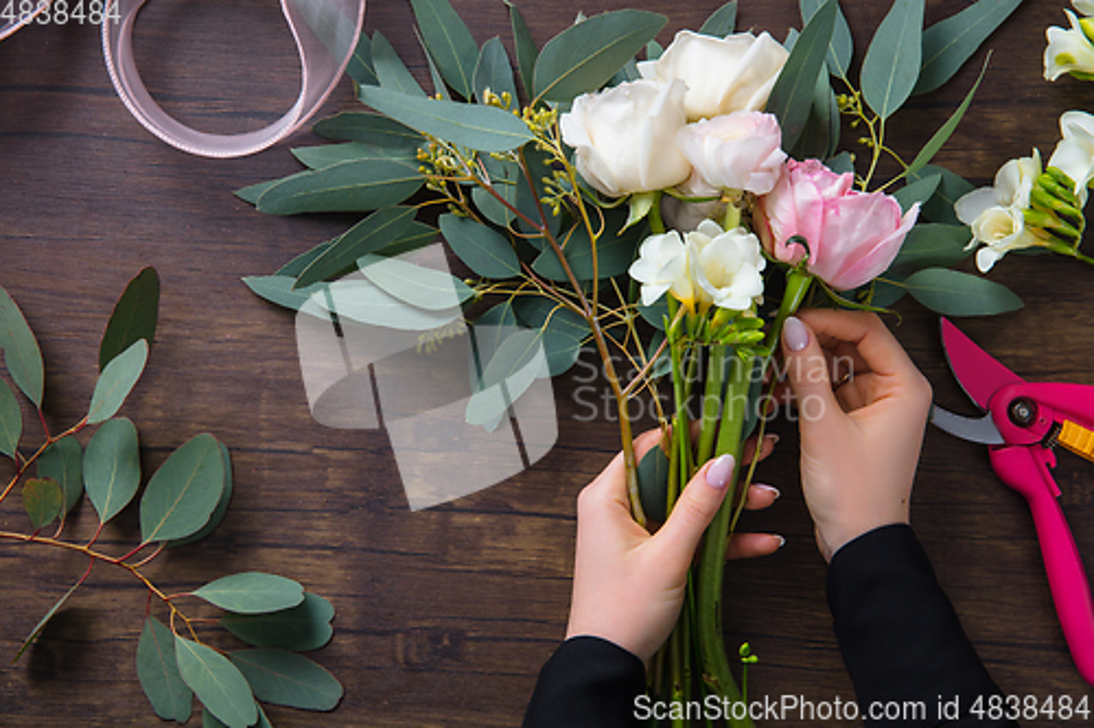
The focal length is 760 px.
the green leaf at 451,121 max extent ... 8.8 centimetres
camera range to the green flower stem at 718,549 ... 43.7 centimetres
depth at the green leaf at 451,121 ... 38.8 centimetres
